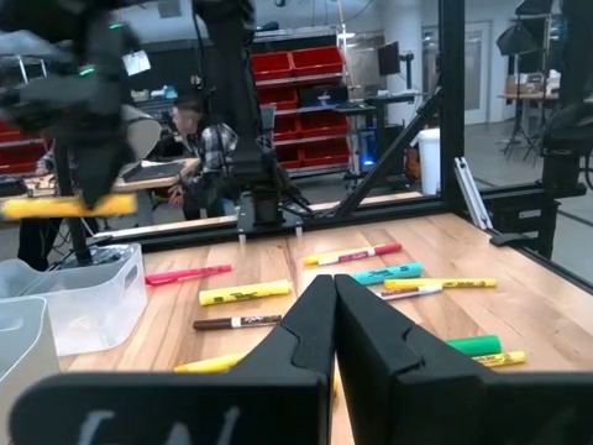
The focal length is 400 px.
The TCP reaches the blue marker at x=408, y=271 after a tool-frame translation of 13.4 centimeters right, 18.4 centimeters down and 38.8 centimeters forward.
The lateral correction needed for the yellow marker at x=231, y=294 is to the left.
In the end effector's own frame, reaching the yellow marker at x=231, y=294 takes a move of 10.1 centimeters left, 20.9 centimeters down and 36.7 centimeters forward.
